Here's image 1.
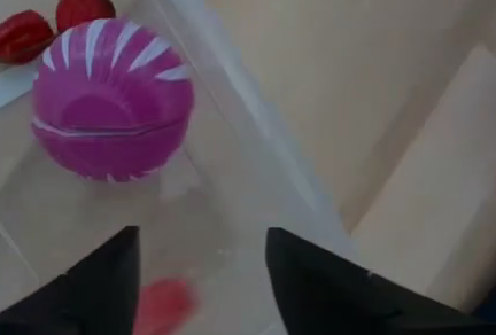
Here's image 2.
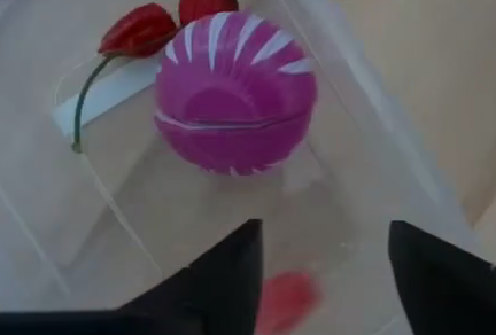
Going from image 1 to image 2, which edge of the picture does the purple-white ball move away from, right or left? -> Left.
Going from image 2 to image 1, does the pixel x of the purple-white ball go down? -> Yes.
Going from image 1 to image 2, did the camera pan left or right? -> Left.
